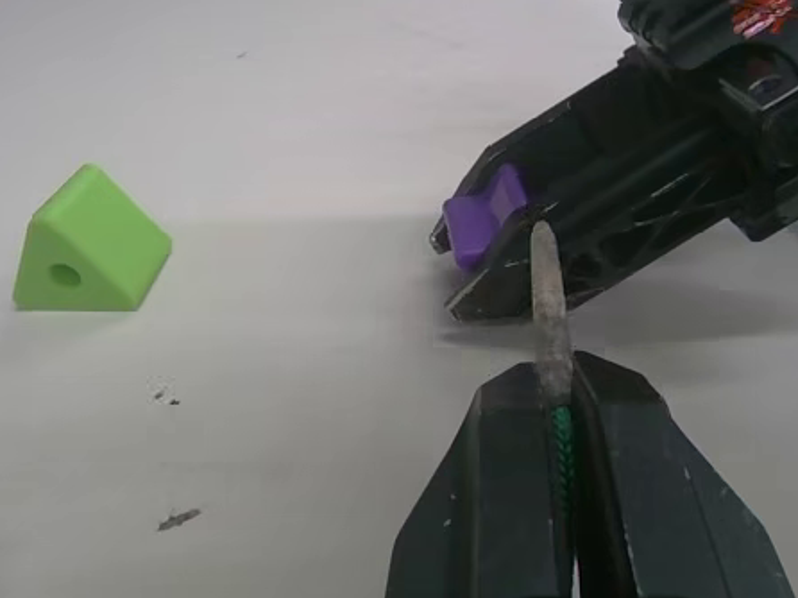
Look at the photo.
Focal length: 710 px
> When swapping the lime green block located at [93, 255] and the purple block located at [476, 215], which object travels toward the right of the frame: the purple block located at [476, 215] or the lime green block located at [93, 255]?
The lime green block
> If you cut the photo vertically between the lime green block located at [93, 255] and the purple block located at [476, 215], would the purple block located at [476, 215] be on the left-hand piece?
No
